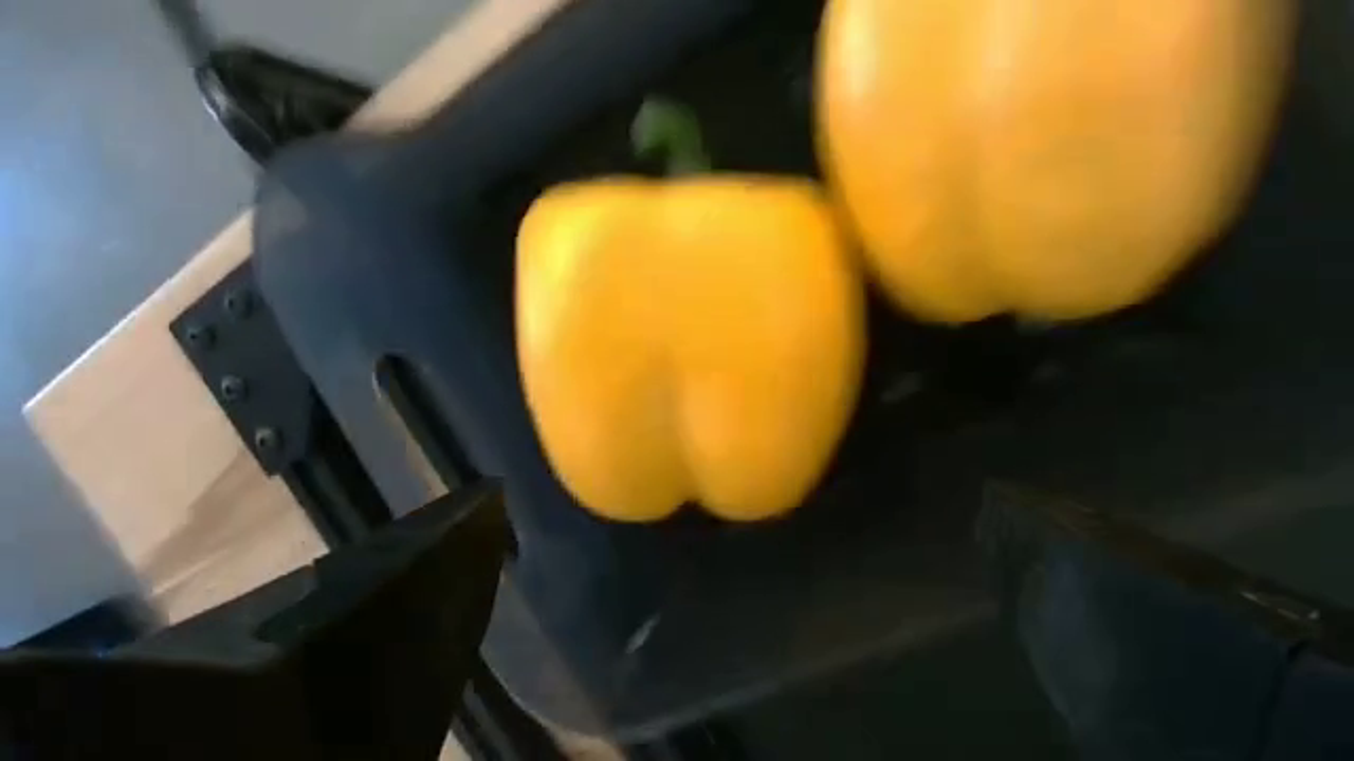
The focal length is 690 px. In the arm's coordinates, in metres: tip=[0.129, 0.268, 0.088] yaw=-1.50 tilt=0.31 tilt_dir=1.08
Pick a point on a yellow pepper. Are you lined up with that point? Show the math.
Yellow pepper: pixel (1080, 96)
Where the gripper would land: (807, 391)
Gap right in the picture ~ 0.051 m
Gap up in the picture ~ 0.066 m
Picture right, in the arm's axes = (cos(yaw), sin(yaw)) = (cos(-1.50), sin(-1.50)) = (0.071, -0.997)
Picture up, in the arm's axes = (-sin(yaw), cos(yaw)) = (0.997, 0.071)
Move = gap right * picture right + gap up * picture up = 0.051 * (0.071, -0.997) + 0.066 * (0.997, 0.071) = (0.069, -0.046) m
Goal = tip + move = (0.129, 0.268) + (0.069, -0.046) = (0.198, 0.222) m
Length of the move = sqrt(0.069**2 + (-0.046)**2) = 0.083 m
Lined up (within 0.02 m)? 0.083 >= 0.02, so no
